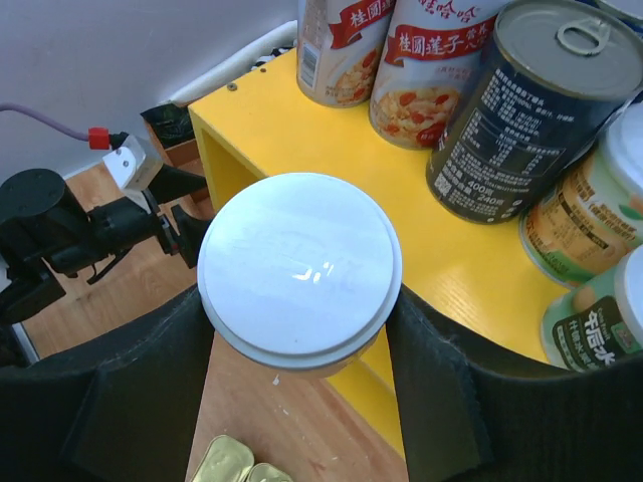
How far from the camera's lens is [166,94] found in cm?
73.9

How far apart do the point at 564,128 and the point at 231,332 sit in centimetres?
17.6

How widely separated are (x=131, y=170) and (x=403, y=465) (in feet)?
1.545

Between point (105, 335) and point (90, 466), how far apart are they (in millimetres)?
31

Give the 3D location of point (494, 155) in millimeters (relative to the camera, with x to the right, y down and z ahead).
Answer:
(95, -45, 209)

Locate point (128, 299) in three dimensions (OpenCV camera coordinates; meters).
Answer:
(-0.277, 0.089, 0.564)

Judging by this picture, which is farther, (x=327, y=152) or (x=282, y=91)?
(x=282, y=91)

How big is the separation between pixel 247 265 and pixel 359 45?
0.646ft

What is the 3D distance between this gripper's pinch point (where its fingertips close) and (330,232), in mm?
36

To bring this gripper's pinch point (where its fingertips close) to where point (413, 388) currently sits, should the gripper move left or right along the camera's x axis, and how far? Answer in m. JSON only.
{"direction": "right", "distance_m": 0.032}

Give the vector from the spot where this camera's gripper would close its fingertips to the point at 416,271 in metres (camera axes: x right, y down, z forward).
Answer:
(0.065, 0.001, 0.087)

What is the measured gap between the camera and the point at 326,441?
49.6 cm

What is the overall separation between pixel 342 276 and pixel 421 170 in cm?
18.6

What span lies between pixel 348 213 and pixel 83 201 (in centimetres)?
65.1

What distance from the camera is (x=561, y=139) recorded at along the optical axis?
0.618 ft

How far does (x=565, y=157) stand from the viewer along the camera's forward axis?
20.1cm

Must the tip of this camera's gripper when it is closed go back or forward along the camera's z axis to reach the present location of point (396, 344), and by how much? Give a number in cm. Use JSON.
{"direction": "back", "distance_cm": 2.4}

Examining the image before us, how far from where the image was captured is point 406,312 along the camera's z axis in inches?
4.45

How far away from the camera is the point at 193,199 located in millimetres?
632

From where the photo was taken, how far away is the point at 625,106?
0.584 feet

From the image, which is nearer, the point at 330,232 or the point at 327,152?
the point at 330,232

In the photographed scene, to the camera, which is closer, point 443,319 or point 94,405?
point 94,405

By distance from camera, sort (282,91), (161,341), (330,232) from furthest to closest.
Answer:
(282,91)
(330,232)
(161,341)

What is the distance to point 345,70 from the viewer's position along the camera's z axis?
0.269m

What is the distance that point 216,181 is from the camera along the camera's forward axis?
35.4cm

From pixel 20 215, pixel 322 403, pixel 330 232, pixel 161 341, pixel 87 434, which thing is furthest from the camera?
pixel 322 403

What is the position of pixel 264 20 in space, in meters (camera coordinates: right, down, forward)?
(-0.107, -0.430, 0.766)
